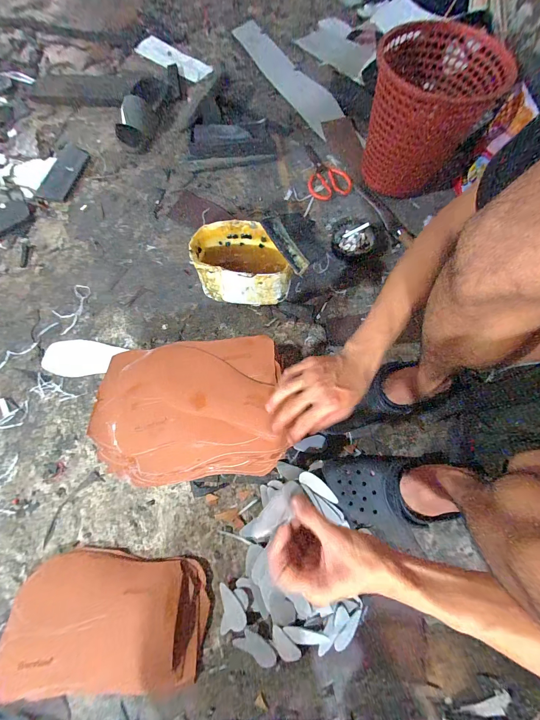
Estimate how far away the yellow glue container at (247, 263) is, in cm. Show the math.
Edges: (192, 263), (288, 263)
True size ≈ 20.1 cm
Size in the image = 288 − 192 = 96 px
Focal length ≈ 290 px
Distance = focal length × true size / size in the image = 290 × 20.1 / 96 = 60.7 cm
